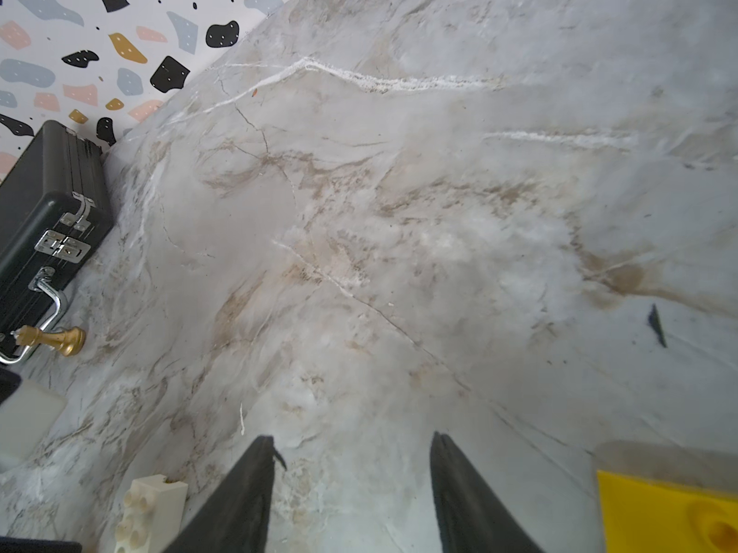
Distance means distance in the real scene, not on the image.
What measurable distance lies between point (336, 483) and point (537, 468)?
94mm

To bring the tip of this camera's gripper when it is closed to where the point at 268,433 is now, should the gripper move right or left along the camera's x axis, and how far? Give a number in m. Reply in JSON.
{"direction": "left", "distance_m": 0.057}

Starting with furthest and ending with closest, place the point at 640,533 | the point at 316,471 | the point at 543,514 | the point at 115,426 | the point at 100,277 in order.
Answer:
the point at 100,277
the point at 115,426
the point at 316,471
the point at 543,514
the point at 640,533

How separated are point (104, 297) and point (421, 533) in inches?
14.52

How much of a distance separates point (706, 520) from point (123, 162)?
1.887 feet

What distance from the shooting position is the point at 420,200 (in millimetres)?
190

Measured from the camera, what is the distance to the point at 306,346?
193 mm

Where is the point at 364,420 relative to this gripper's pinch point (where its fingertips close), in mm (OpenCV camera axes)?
(2, 21, 69)

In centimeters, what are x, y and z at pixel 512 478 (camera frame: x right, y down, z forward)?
(5.9, 7.8, 13.1)

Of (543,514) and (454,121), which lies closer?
(543,514)

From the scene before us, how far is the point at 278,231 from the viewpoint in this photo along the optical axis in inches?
9.27

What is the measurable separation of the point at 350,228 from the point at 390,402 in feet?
0.34

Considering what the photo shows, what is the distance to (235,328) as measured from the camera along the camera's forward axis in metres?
0.22

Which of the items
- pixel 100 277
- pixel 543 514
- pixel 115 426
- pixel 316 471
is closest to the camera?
pixel 543 514

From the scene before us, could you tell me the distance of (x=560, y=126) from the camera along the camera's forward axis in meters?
0.17

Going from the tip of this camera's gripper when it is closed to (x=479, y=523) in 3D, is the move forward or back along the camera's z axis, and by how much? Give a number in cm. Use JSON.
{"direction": "back", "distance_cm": 3.2}

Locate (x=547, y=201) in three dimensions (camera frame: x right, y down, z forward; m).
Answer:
(0.088, -0.035, 0.158)

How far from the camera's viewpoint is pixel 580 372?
0.436 feet

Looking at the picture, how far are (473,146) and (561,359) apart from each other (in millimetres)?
117

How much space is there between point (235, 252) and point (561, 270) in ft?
0.73

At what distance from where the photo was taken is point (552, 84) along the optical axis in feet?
0.58

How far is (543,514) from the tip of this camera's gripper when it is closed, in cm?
8.5

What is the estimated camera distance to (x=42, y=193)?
12.32 inches

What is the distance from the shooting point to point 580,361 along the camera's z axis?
0.439 feet

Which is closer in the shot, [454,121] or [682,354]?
[682,354]

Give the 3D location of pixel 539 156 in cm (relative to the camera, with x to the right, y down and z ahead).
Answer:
(8.9, -5.9, 16.7)

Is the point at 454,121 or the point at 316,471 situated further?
the point at 454,121
